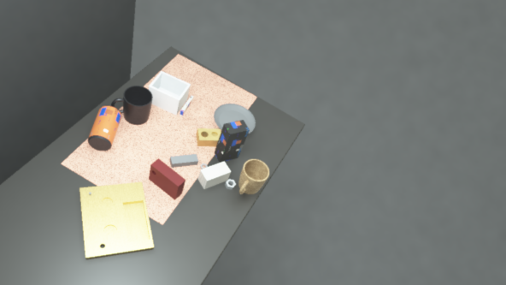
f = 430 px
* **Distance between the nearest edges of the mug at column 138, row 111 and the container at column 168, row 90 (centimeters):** 2.8
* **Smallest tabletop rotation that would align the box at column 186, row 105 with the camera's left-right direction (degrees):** 70
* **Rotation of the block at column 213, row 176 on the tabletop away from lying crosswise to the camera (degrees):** 33
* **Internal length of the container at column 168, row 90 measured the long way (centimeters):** 9.3
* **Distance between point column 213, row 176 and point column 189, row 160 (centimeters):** 9.5
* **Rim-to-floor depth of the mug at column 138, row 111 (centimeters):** 8.0
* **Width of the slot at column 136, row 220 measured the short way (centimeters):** 5.3
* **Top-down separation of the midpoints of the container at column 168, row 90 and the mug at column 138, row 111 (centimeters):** 12.3
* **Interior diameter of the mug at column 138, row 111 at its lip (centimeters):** 7.9
